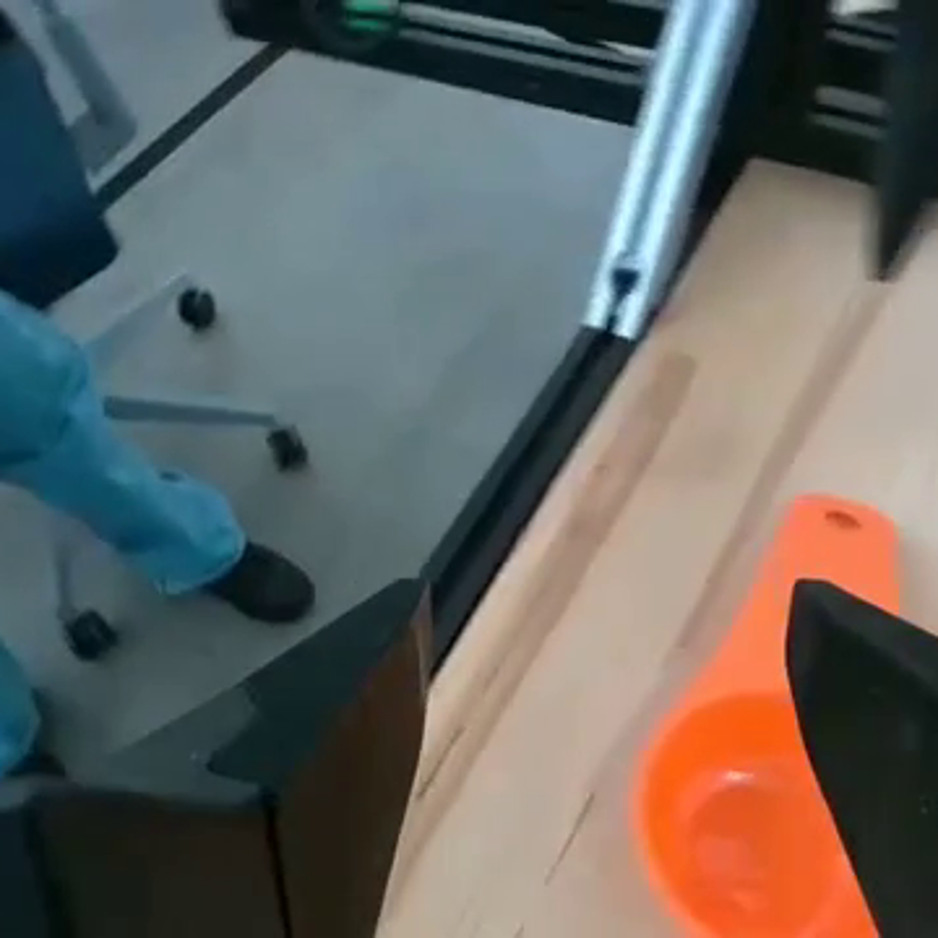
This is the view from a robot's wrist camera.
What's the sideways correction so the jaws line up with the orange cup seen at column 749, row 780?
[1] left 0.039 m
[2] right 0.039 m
2
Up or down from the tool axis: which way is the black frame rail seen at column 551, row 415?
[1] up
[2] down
2
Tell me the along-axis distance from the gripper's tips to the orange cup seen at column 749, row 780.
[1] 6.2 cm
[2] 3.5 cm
1
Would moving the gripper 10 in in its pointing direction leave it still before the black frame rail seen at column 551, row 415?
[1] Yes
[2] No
2
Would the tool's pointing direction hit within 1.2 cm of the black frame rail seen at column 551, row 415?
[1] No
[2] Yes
1
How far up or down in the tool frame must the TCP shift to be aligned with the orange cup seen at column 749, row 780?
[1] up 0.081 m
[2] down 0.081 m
2
